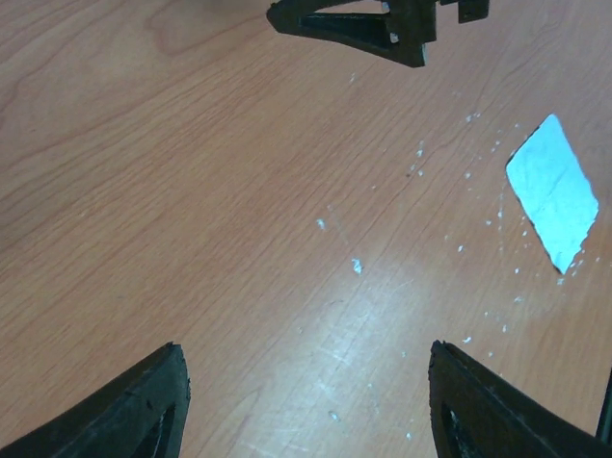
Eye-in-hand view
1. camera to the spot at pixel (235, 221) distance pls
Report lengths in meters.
Close to 0.213 m.
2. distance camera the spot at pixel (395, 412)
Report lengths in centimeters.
The camera is 25.0 cm from the spot at pixel (395, 412).
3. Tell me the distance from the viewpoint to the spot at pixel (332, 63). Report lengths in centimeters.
The depth is 26.9 cm.
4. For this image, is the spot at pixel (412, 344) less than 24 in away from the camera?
yep
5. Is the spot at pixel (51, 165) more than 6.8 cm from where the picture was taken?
yep
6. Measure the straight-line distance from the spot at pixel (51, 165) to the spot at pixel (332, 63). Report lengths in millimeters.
Around 190 mm, point to point.
